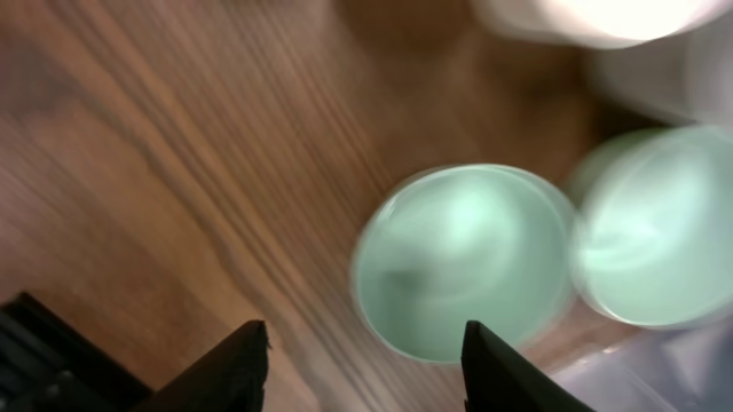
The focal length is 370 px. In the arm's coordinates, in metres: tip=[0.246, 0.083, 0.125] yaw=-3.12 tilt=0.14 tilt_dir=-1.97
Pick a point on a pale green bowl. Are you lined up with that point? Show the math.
Pale green bowl: pixel (462, 256)
Going straight down, the gripper lands at: (352, 187)
Error right in the picture: about 0.073 m
Error up in the picture: about -0.049 m
Picture right, in the arm's axes = (cos(yaw), sin(yaw)) = (cos(-3.12), sin(-3.12)) = (-1.000, -0.022)
Picture up, in the arm's axes = (-sin(yaw), cos(yaw)) = (0.022, -1.000)
Move = error right * picture right + error up * picture up = 0.073 * (-1.000, -0.022) + (-0.049) * (0.022, -1.000) = (-0.074, 0.047) m
Target = tip + move = (0.246, 0.083) + (-0.074, 0.047) = (0.172, 0.130) m
Length of the move = sqrt((-0.074)^2 + 0.047^2) = 0.088 m
Lined up (within 0.02 m)? 0.088 >= 0.02, so no
